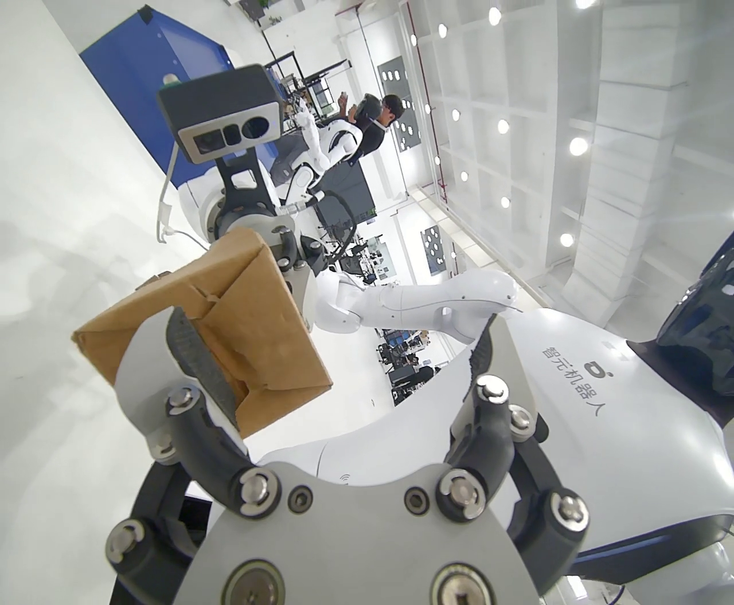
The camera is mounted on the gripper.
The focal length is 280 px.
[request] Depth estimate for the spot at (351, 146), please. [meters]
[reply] About 2.11m
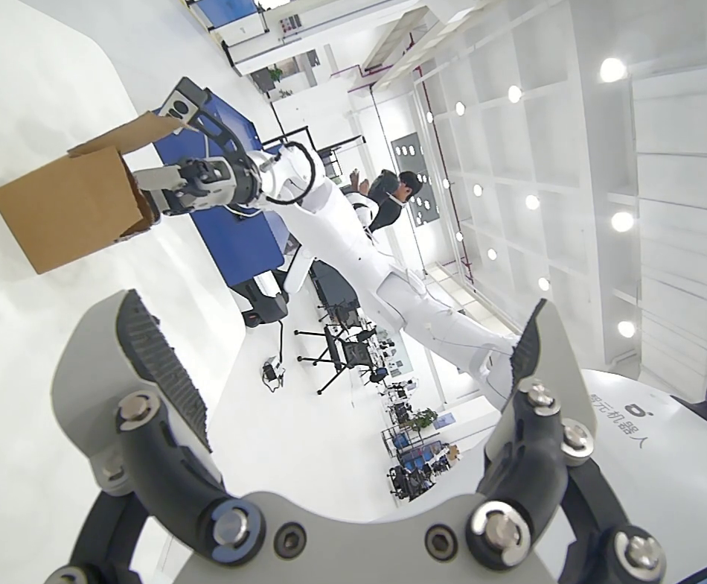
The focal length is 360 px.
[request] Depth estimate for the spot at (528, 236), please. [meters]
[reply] About 5.51m
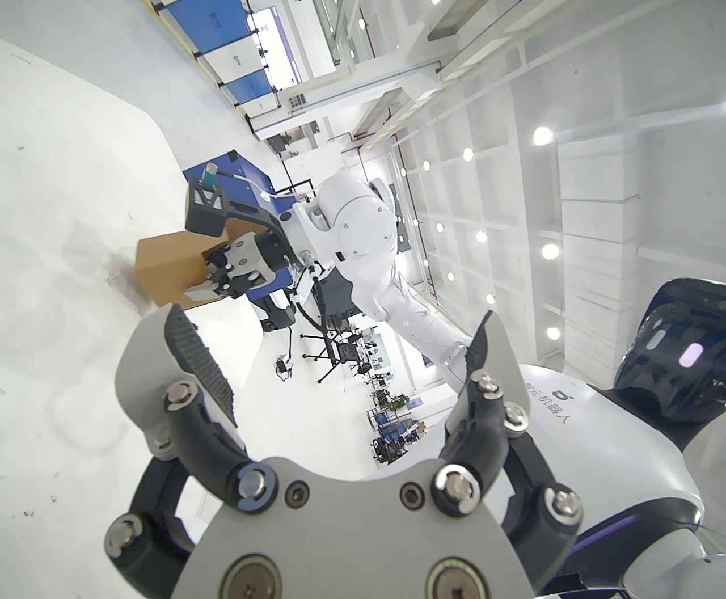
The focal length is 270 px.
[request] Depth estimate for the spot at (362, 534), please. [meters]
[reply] About 0.05m
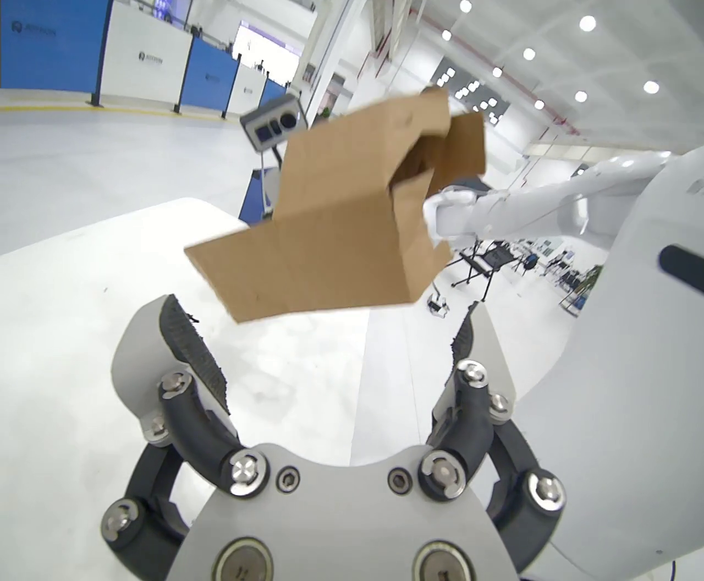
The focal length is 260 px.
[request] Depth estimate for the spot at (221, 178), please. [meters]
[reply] About 2.69m
